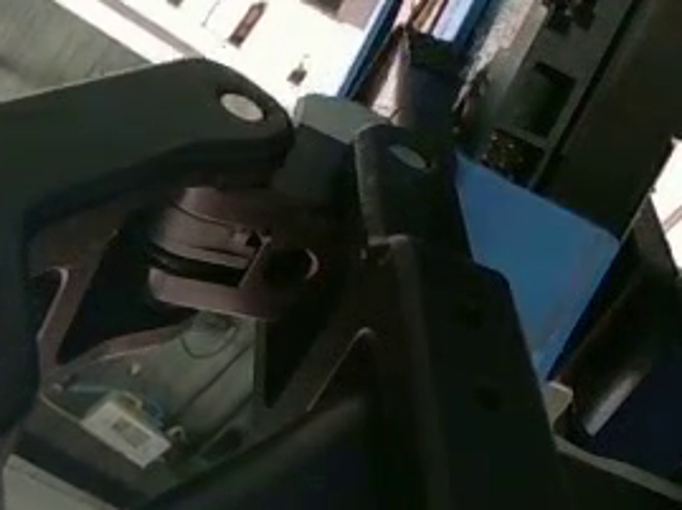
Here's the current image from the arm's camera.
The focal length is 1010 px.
> Compute the depth of the spot at pixel [394, 323] in camera coordinates. Reply in plain English.
The camera is separated from the spot at pixel [394, 323] by 3.5 in.
> Let me know the depth of the spot at pixel [13, 128]. Reply in plain English.
Looking through the camera, the spot at pixel [13, 128] is about 3.7 in away.
> What's the z-distance of the spot at pixel [460, 100] from the camera? Reply in plain English.
From where the picture was taken, the spot at pixel [460, 100] is about 5.6 in away.
> If I'm looking through this camera, how far away is the spot at pixel [130, 117]? Reply in plain English.
Measured from the camera, the spot at pixel [130, 117] is 4.0 in away.
> Give me the depth of the spot at pixel [389, 277]. Reply in plain English.
The spot at pixel [389, 277] appears at a camera distance of 3.7 in.
> what's the real distance the spot at pixel [394, 323] to the spot at pixel [460, 100]
Reply in plain English.
Between the spot at pixel [394, 323] and the spot at pixel [460, 100], the distance is 2.4 in.
> How far is the spot at pixel [305, 326] from where the picture was taken? Reply in plain English.
In this image, the depth of the spot at pixel [305, 326] is roughly 4.4 in.
> Distance of the spot at pixel [264, 123] from the lens? Reply in plain English.
In camera coordinates, the spot at pixel [264, 123] has a depth of 4.4 in.
